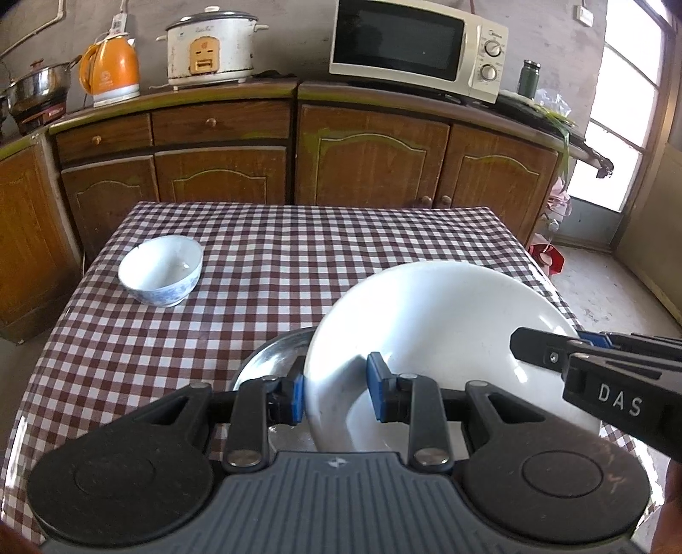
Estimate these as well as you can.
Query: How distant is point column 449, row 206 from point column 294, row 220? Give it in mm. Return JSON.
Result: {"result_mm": 457}
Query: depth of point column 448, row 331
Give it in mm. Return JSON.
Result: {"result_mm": 176}
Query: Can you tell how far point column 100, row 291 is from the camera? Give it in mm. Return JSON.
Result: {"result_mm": 405}
